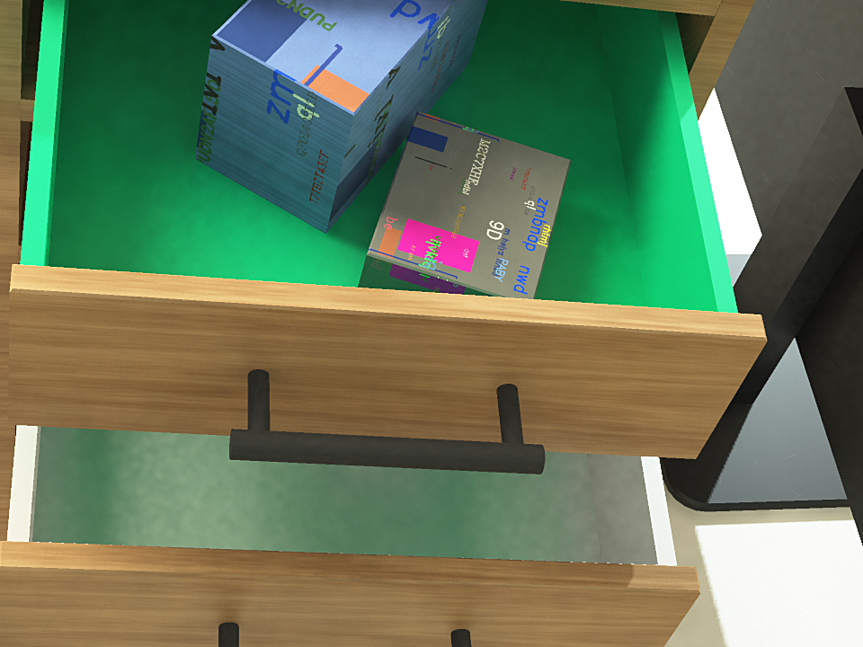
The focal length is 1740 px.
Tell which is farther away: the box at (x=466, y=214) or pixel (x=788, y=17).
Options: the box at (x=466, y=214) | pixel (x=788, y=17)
pixel (x=788, y=17)

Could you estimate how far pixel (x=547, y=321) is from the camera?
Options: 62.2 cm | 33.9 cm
62.2 cm

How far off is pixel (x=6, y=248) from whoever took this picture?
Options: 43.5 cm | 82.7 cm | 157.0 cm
82.7 cm

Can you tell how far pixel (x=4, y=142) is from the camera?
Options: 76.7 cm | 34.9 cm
76.7 cm

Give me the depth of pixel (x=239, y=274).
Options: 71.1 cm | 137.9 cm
71.1 cm

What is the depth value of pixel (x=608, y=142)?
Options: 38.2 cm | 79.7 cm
79.7 cm

